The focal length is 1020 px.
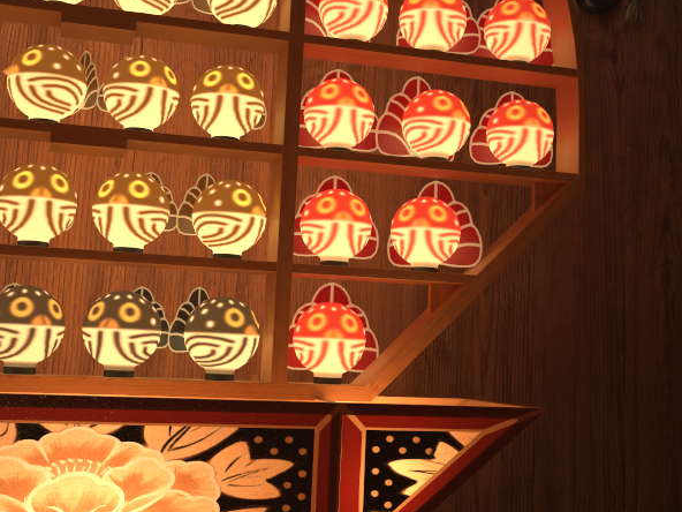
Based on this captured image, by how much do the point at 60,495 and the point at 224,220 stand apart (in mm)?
541

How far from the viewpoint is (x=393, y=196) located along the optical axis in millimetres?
2617

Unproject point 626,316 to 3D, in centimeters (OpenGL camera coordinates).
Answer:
(78, -16, -276)

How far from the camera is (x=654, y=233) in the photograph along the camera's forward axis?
2.81m

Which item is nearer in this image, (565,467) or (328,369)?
(328,369)

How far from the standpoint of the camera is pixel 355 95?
194 cm

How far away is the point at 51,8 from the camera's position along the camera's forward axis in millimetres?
1814

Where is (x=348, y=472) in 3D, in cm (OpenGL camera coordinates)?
(1, -37, -176)

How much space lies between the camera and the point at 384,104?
8.63 feet

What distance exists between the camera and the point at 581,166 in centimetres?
206

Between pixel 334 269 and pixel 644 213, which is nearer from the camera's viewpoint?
pixel 334 269

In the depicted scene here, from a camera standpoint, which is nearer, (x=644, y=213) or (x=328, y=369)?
(x=328, y=369)

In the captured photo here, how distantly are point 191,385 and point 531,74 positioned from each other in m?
0.93

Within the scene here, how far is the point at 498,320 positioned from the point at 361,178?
52cm

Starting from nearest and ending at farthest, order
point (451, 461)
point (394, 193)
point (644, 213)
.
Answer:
point (451, 461)
point (394, 193)
point (644, 213)

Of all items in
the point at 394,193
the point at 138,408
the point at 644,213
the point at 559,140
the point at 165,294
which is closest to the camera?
the point at 138,408

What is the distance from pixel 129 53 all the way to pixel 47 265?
55 centimetres

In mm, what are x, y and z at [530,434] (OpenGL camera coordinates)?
(492, -461, -2662)

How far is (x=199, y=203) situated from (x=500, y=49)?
706 mm

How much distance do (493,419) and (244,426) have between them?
0.45m

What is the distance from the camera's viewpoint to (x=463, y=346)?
2.63 meters

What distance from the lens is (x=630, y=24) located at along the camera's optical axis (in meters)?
2.82

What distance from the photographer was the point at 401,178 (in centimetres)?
263
